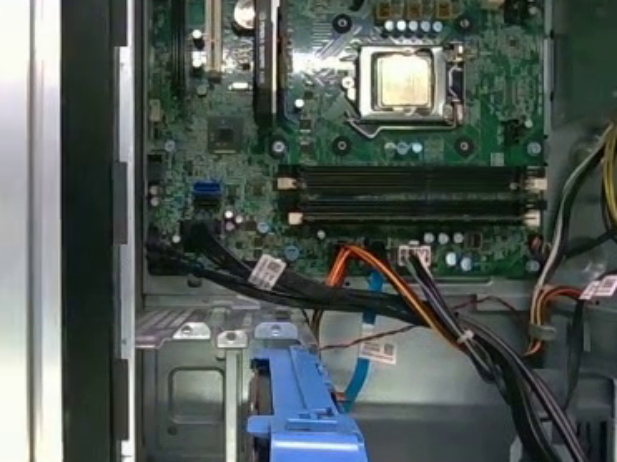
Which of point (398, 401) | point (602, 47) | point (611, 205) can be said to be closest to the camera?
point (602, 47)

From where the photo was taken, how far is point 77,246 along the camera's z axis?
0.243 meters

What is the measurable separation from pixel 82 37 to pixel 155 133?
164 mm

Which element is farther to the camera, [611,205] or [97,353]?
[611,205]

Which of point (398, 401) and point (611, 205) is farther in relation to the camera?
point (398, 401)

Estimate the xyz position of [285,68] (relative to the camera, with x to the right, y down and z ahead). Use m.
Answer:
(-0.015, -0.100, 0.412)

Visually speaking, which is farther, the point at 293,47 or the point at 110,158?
the point at 293,47

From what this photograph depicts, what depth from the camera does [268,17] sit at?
0.341 meters

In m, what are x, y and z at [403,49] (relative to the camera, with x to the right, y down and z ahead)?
(0.058, -0.112, 0.416)

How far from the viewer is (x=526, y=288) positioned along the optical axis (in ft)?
1.403

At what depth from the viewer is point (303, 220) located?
1.316ft

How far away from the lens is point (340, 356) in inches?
14.90

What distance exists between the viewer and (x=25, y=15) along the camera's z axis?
1.368 ft

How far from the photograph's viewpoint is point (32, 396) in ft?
1.354

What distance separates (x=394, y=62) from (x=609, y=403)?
0.228 m

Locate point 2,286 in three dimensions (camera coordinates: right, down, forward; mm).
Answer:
(-199, 36, 414)

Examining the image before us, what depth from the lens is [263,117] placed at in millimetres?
349

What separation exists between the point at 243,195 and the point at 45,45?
162mm

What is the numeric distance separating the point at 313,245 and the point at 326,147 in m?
0.061

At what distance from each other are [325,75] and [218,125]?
7.3 centimetres

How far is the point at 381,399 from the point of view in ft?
1.424

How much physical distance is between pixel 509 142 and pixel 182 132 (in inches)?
8.03

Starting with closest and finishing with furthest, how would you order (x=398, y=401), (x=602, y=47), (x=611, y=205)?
1. (x=602, y=47)
2. (x=611, y=205)
3. (x=398, y=401)
